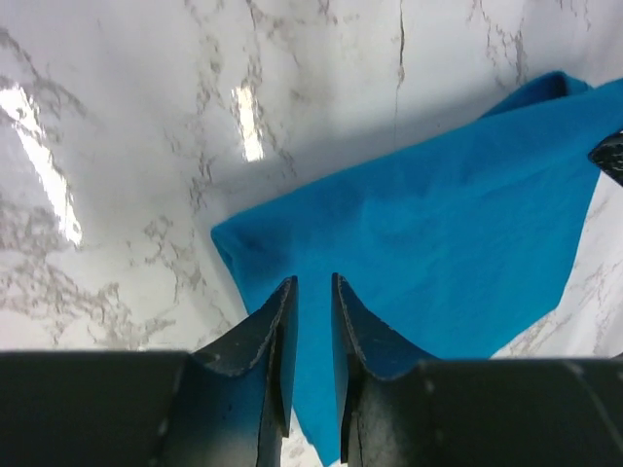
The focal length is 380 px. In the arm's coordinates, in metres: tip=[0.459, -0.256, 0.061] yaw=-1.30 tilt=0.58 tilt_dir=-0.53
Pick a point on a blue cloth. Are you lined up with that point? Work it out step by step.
Blue cloth: at (453, 231)
Spot straight below the gripper: (293, 258)
Error right in the image ≈ 0.108 m
Error up in the image ≈ -0.019 m, ignoring height (the point only appears above the landing spot because of the viewpoint)
Image right, in the arm's axes = (cos(yaw), sin(yaw)) = (cos(-1.30), sin(-1.30)) = (0.267, -0.964)
Image up, in the arm's axes = (-sin(yaw), cos(yaw)) = (0.964, 0.267)
Move = error right * image right + error up * image up = 0.108 * (0.267, -0.964) + (-0.019) * (0.964, 0.267) = (0.011, -0.109) m
Goal = tip + move = (0.459, -0.256) + (0.011, -0.109) = (0.470, -0.365) m
Distance to move = sqrt(0.011^2 + (-0.109)^2) = 0.110 m
Lined up (within 0.02 m)? 0.110 >= 0.02, so no
